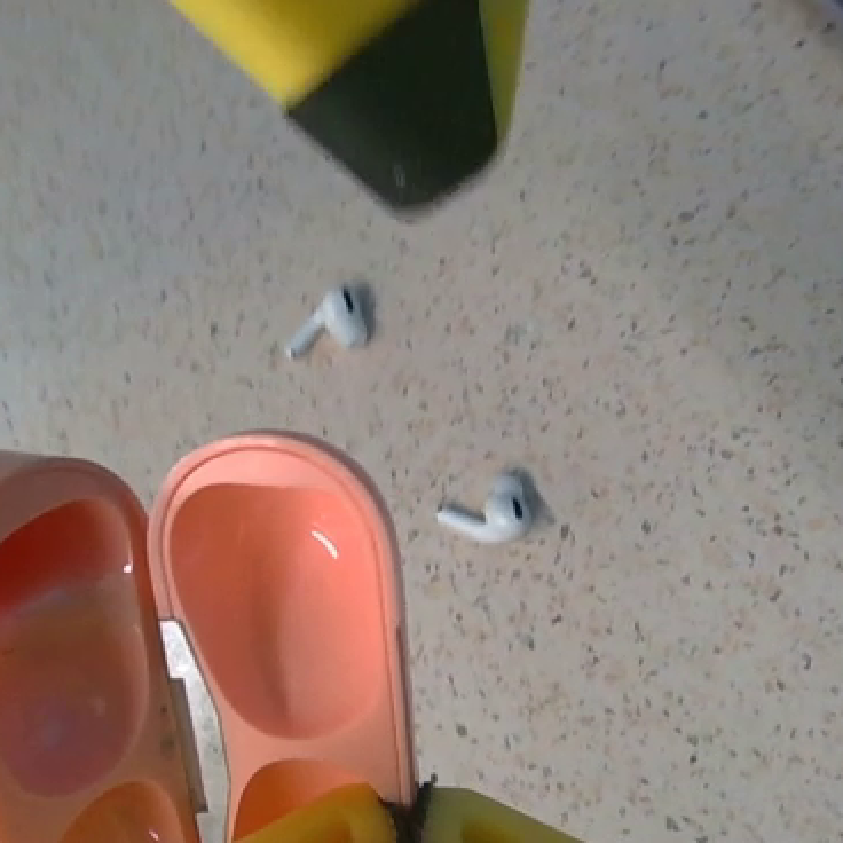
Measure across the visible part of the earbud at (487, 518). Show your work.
True size ≈ 2.7 cm
Endpoints: (460, 533), (531, 495)
Apparent size = √((531 - 460)² + (533 - 495)²) = 81 px
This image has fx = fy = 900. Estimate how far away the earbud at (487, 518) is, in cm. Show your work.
Depth = focal length × true size / apparent size = 900 × 2.7 / 81 = 30.0 cm
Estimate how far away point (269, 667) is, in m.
0.087
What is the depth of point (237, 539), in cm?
8.5
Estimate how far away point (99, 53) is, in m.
0.386
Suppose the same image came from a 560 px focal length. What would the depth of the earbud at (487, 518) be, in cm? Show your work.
Depth = focal length × true size / apparent size = 560 × 2.7 / 81 = 18.7 cm
